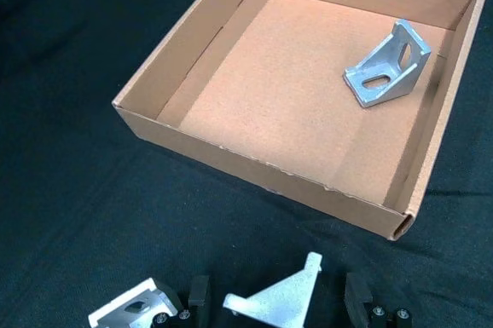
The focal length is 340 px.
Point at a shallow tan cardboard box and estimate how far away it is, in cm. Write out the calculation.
Location: (240, 91)
Opposite edges: (187, 11), (448, 117)
Span in pixels = √((448 − 187)² + (117 − 11)²) = 282 px
True span ≈ 20.1 cm
Depth = focal length × true span / span in pixels = 340 × 20.1 / 282 = 24.2 cm
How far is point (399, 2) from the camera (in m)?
0.282
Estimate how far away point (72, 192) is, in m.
0.240
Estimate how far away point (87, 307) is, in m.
0.202
